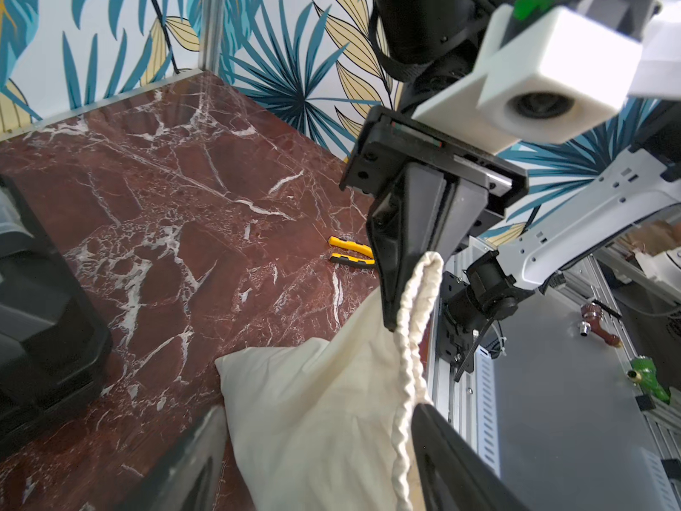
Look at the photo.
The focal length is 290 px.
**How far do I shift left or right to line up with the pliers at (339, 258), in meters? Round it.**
right 0.04 metres

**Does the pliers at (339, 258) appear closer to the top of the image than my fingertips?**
yes

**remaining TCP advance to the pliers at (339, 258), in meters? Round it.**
0.40 metres

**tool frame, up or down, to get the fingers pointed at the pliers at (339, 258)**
down

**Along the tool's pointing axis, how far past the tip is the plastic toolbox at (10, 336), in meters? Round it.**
0.06 metres

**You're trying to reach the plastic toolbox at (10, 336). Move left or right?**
left

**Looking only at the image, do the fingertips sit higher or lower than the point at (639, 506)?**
higher

